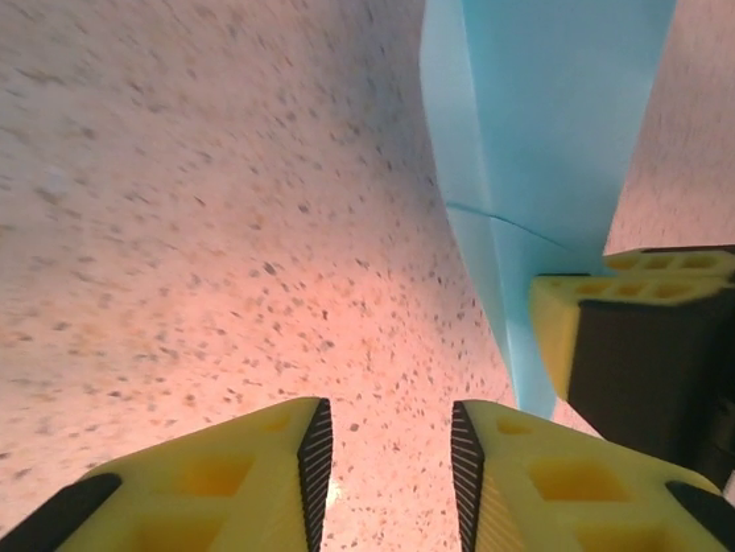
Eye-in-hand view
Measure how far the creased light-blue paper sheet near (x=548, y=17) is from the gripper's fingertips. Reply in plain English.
11.3 cm.
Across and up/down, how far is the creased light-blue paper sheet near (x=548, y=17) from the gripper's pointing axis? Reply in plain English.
Move 4.2 cm to the right and 6.2 cm up.
